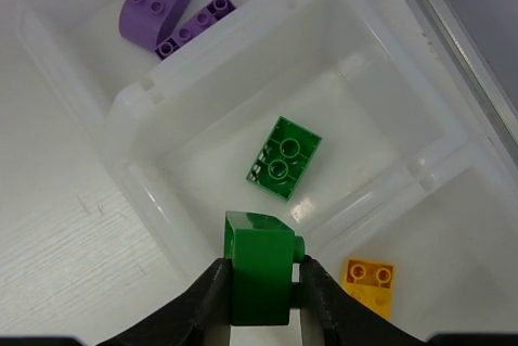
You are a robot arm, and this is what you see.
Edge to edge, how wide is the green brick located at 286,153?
3.2 cm
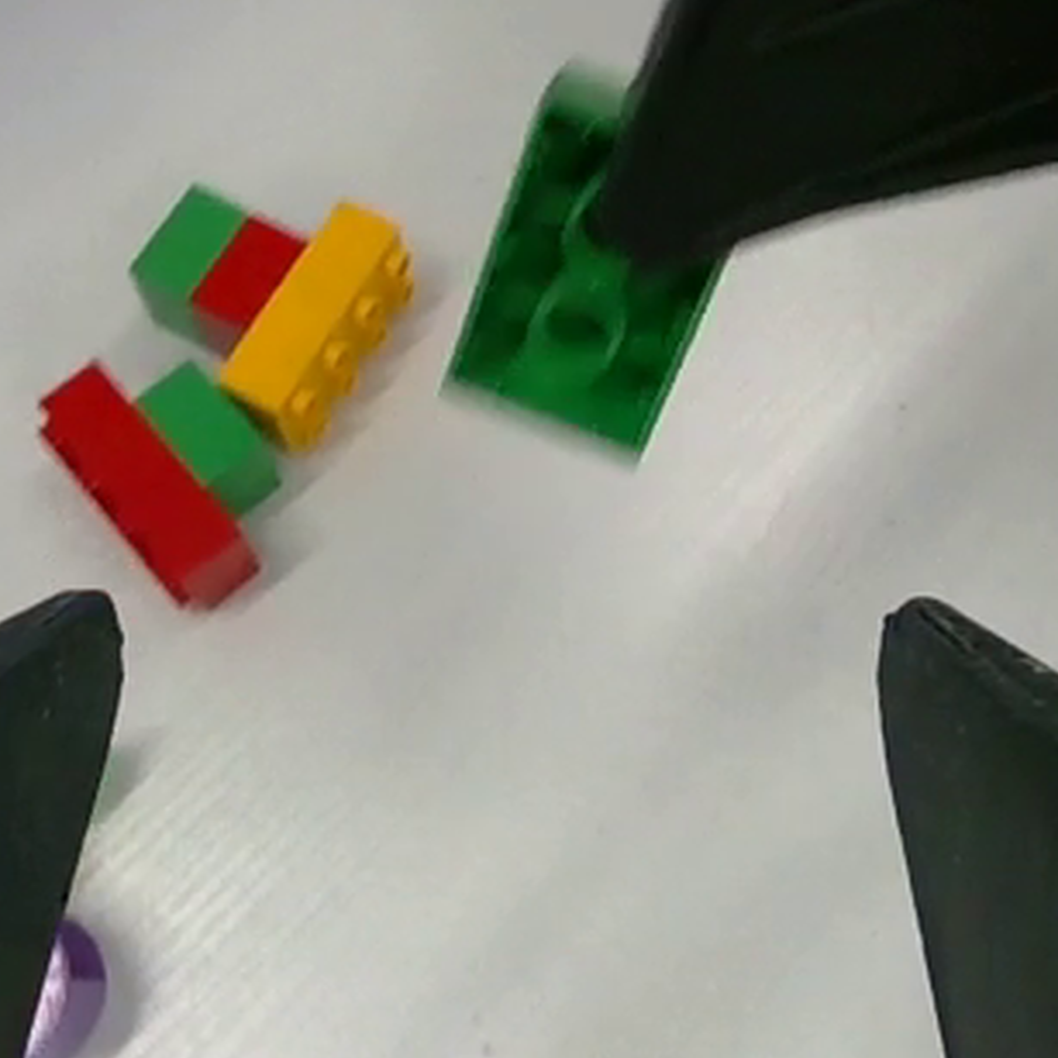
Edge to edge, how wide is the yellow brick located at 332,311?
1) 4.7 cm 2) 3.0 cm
2) 3.0 cm
